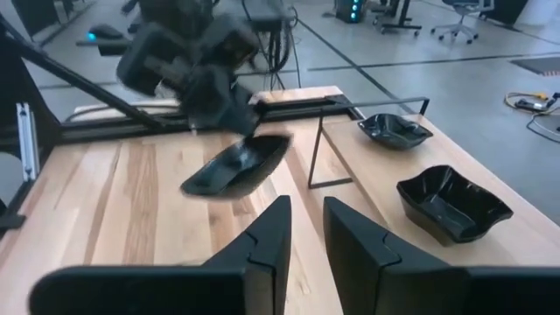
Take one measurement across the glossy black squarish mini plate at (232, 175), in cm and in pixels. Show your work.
Real span ≈ 8.6 cm
Edge pixels: (204, 197), (282, 134)
Span in the image = √((282 − 204)² + (197 − 134)²) = 100 px
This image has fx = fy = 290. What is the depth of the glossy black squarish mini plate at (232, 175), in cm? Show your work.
Depth = focal length × real span ÷ span in the image = 290 × 8.6 ÷ 100 = 24.9 cm
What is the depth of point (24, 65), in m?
0.520
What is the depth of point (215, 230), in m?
0.482
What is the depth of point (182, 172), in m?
0.584
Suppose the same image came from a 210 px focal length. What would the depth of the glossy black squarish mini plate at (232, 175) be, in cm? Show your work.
Depth = focal length × real span ÷ span in the image = 210 × 8.6 ÷ 100 = 18.1 cm
